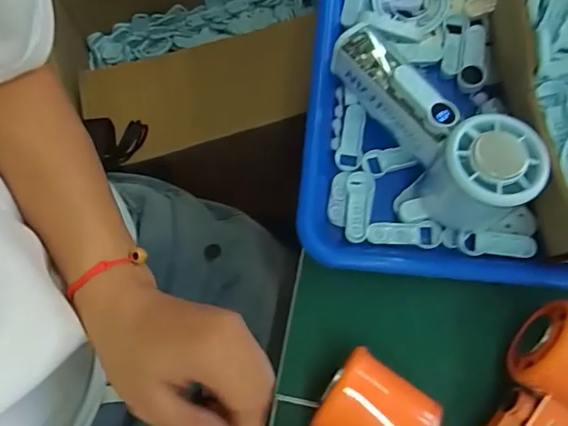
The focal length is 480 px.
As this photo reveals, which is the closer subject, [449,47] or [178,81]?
[449,47]

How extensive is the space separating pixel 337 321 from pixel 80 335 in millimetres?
174

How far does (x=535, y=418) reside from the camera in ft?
0.898

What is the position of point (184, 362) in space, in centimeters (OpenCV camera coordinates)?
(-4.9, 7.4, 23.6)

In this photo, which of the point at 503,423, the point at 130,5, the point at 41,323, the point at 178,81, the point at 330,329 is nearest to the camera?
the point at 41,323

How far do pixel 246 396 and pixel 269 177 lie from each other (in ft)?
1.381

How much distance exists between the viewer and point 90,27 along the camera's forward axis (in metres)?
0.790

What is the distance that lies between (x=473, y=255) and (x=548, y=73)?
0.120 metres

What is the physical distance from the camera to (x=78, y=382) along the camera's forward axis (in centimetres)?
31.8

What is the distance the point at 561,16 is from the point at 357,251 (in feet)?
0.616

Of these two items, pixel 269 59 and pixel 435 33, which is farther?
pixel 269 59

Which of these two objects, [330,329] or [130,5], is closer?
[330,329]

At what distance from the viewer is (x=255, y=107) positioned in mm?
545

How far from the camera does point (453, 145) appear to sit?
0.273 meters

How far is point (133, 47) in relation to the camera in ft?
2.673

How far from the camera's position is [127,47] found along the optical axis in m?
0.810

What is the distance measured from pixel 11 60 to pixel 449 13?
0.973 feet

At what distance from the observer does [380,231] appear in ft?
1.095

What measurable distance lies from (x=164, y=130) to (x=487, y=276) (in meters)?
0.380

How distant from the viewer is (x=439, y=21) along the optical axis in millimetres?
357

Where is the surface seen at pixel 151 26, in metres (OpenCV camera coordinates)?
(-0.225, -0.316, 0.810)

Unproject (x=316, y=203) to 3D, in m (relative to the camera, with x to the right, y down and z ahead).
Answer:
(0.023, -0.007, 0.328)

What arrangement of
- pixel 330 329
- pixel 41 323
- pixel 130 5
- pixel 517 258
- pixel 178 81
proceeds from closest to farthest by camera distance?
pixel 41 323 → pixel 517 258 → pixel 330 329 → pixel 178 81 → pixel 130 5
